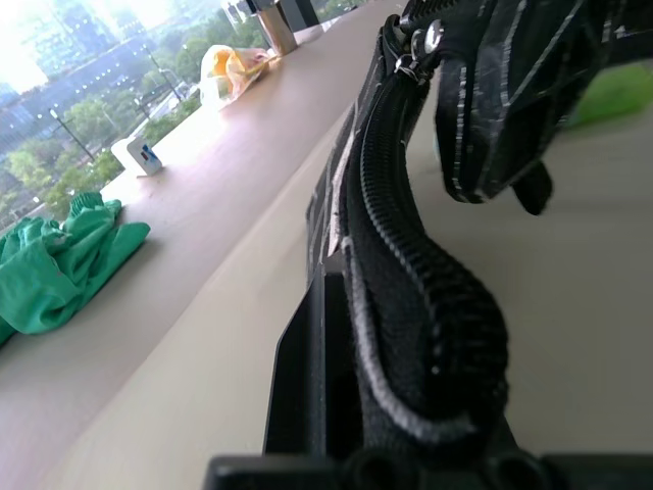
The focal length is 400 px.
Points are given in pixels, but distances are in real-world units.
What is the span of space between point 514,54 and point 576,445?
0.329ft

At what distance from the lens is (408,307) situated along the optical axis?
6.5 cm

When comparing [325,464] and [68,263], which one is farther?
[68,263]

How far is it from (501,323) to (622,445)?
0.078 m

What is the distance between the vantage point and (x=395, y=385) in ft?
0.198

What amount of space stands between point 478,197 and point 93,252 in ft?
1.069

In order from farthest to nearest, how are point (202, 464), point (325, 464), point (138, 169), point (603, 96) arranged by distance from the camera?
point (138, 169)
point (603, 96)
point (202, 464)
point (325, 464)

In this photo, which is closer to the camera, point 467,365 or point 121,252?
point 467,365

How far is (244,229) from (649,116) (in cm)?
22.6

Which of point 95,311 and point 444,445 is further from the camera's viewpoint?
point 95,311

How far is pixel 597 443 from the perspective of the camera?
105mm

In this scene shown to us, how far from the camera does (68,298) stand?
0.289 meters

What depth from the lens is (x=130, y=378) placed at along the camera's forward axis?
207mm

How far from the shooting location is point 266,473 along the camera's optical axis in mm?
41

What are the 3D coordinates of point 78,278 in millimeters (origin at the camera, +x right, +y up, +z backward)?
(-187, -23, -301)

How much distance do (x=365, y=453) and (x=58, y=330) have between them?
319 millimetres

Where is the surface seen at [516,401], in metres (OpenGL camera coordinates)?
(0.058, -0.047, -0.121)

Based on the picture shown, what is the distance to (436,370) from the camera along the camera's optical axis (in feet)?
0.183

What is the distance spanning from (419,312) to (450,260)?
13 mm

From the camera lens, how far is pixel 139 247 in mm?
339

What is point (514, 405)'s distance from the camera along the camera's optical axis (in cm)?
12.0

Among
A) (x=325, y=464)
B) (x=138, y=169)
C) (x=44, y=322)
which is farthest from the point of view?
(x=138, y=169)

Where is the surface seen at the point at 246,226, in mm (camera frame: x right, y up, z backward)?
(-54, 15, -271)
